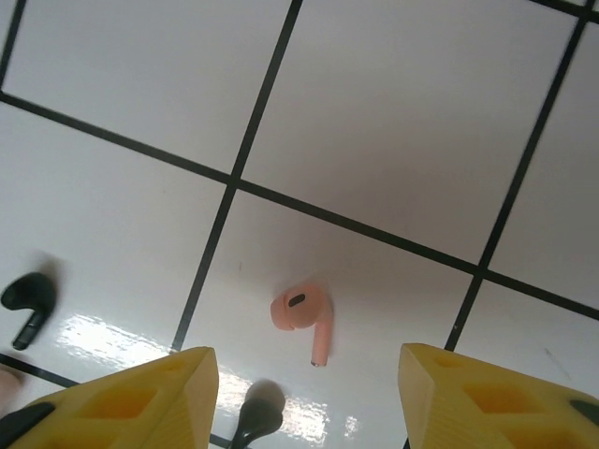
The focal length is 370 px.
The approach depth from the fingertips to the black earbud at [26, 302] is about 4.2cm.
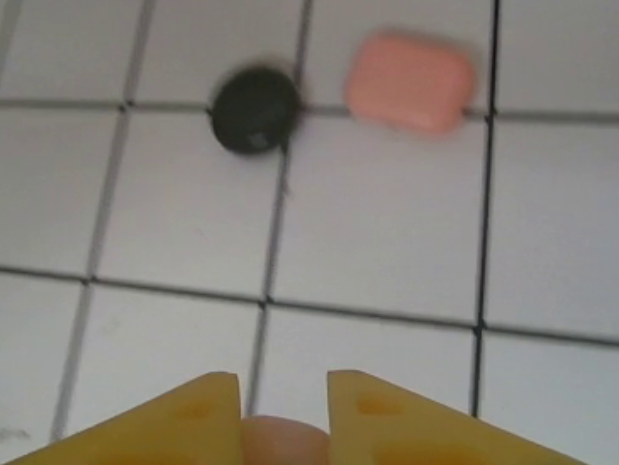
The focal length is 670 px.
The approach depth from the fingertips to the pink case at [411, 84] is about 23.2cm.
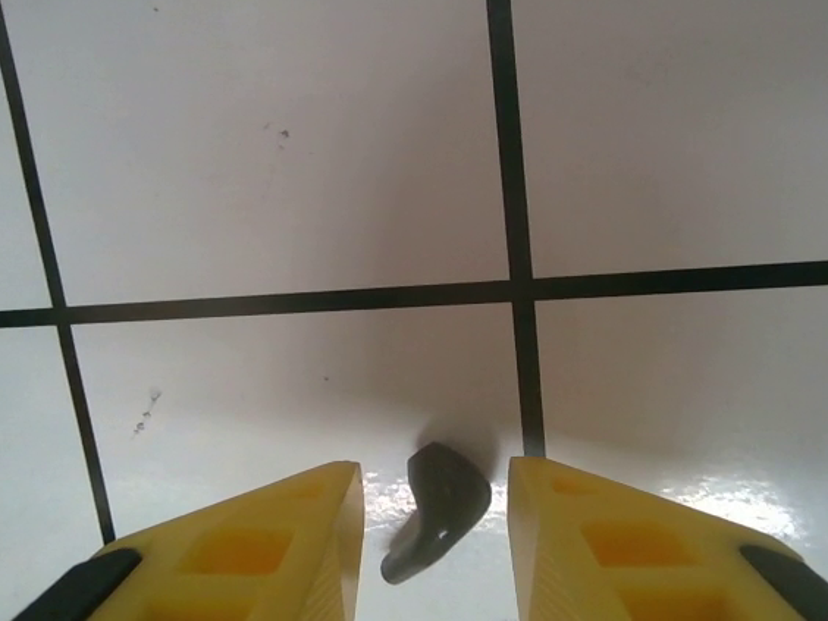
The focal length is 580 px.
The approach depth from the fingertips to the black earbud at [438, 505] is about 0.8cm.
